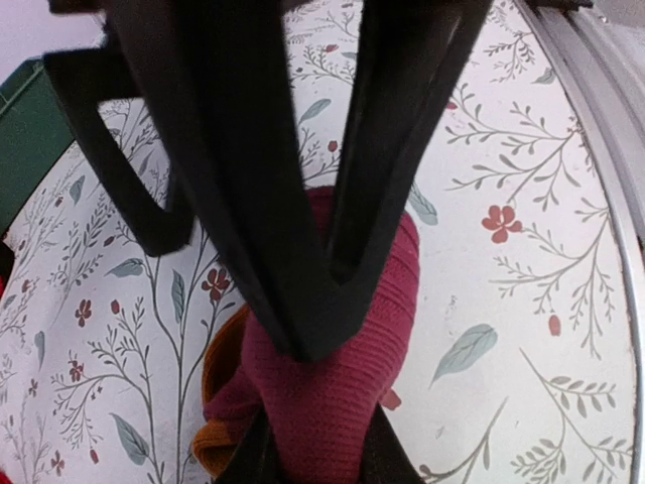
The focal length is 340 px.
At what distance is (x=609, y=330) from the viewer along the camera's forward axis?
0.322 feet

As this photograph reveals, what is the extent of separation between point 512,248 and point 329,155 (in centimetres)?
10.1

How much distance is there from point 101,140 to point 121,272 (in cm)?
10.9

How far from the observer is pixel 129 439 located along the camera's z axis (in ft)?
0.408

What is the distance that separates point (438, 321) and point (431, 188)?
61 mm

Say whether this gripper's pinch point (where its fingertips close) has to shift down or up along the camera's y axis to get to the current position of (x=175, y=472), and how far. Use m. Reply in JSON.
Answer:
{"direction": "down", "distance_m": 0.048}

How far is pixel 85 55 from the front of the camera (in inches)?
3.10

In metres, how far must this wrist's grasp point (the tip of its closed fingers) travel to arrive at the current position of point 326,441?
0.031

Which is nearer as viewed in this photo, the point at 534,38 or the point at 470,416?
the point at 470,416

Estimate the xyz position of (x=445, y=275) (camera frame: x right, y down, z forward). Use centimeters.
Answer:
(5.0, 1.5, 12.9)

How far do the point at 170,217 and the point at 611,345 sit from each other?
0.563 feet

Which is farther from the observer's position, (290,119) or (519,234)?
(519,234)

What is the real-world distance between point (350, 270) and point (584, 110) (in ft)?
0.629

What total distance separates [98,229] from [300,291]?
209 millimetres

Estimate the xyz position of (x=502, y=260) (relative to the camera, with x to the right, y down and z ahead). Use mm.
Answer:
(74, 10, 126)

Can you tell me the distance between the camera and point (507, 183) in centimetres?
14.1

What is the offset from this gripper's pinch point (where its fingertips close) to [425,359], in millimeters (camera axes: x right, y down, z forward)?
(38, -7, 22)

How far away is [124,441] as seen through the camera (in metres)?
0.124

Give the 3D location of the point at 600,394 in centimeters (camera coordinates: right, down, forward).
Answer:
(10.4, 5.9, 8.9)

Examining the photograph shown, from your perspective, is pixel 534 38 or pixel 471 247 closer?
pixel 471 247

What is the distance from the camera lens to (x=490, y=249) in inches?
5.08

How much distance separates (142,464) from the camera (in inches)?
4.61

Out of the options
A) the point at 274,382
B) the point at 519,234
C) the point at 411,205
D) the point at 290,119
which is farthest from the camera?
the point at 411,205

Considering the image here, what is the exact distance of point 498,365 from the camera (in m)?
0.107

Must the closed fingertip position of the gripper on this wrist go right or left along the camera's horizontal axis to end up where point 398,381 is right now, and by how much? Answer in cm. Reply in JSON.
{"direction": "right", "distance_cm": 2.8}

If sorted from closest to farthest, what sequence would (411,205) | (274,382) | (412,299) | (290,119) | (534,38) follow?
(290,119) → (274,382) → (412,299) → (411,205) → (534,38)

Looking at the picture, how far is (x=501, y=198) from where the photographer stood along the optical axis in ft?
0.455
